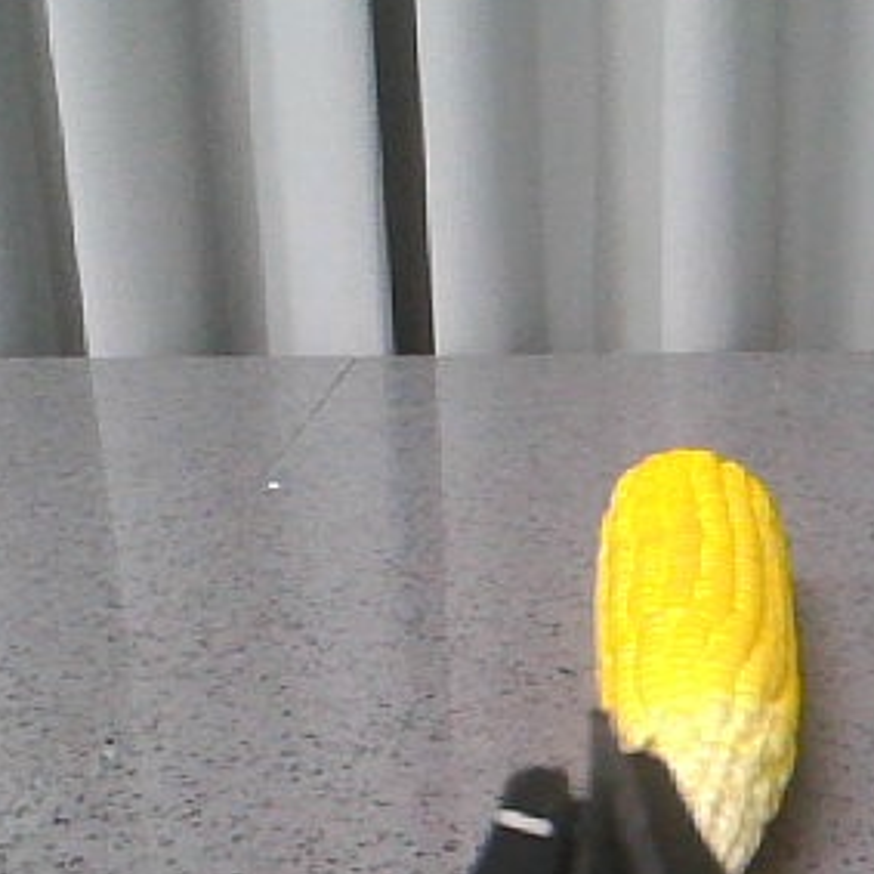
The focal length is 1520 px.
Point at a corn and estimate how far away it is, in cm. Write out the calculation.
Position in the image: (696, 613)
Edge pixels: (597, 663), (798, 663)
Span in pixels = 798 - 597 = 201 px
Real span: about 4.4 cm
Depth = focal length * real span / span in pixels = 1520 * 4.4 / 201 = 33.3 cm
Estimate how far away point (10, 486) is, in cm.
56.9
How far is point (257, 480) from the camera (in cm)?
57.1
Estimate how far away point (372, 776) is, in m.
0.356
